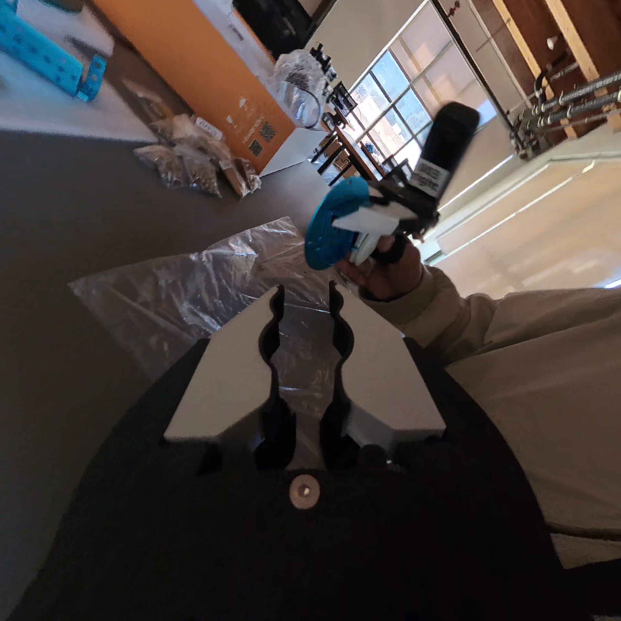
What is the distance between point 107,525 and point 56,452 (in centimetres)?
8.5

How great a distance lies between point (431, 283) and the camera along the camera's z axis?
1.115 ft

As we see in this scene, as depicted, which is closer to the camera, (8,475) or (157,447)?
(157,447)

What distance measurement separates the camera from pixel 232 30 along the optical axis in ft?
1.598

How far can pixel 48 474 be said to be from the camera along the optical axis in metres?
0.099

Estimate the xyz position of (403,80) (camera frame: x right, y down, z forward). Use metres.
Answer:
(1.759, -4.348, 4.930)

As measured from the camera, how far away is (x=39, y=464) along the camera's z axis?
0.323 ft

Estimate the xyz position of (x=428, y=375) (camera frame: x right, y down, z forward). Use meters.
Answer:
(0.036, 0.020, 0.080)

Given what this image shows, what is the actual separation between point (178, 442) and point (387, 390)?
56 mm

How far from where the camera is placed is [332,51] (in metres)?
4.808

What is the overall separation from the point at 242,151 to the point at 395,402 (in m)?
0.389

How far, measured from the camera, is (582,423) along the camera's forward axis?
226 millimetres

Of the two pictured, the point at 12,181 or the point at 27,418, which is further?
the point at 12,181

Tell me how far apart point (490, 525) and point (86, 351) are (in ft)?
0.539

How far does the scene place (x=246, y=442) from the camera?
0.221 feet

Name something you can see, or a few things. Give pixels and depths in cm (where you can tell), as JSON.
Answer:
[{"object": "clear plastic bag", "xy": [201, 302]}, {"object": "tabletop", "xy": [67, 218], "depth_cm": 15.3}, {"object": "orange box", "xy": [201, 67], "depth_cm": 31.2}]

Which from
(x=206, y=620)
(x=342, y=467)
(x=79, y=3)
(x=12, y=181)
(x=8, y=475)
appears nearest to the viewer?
(x=206, y=620)

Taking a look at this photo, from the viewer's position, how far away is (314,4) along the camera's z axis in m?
4.600
